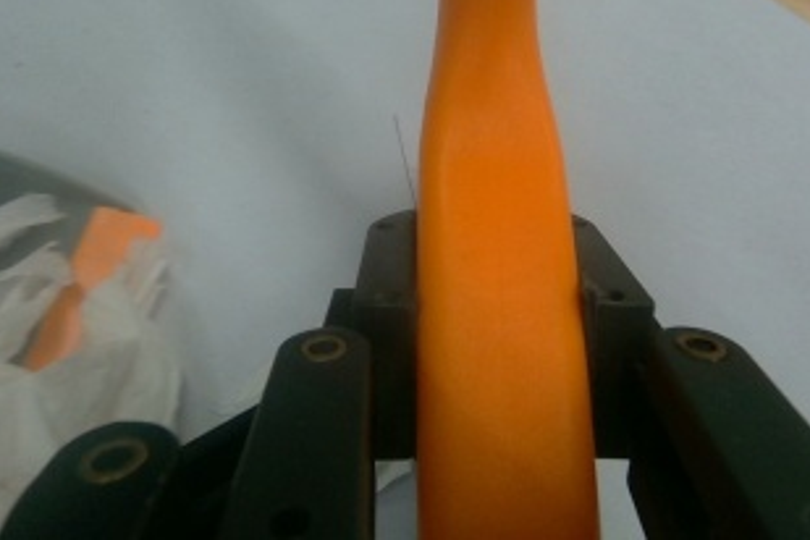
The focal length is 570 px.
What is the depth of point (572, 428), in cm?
7.1
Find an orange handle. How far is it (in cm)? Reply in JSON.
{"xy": [507, 428], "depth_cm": 7.1}
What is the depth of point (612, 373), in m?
0.077
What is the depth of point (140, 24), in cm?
18.4
